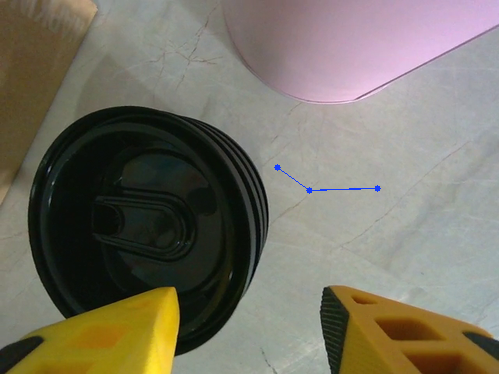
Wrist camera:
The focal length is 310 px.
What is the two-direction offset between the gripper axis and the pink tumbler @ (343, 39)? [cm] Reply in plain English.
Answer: In the wrist camera view, aligning the jaws with the pink tumbler @ (343, 39) takes a move of 2.3cm right and 7.2cm up.
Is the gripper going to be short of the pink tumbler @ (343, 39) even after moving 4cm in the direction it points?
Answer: no
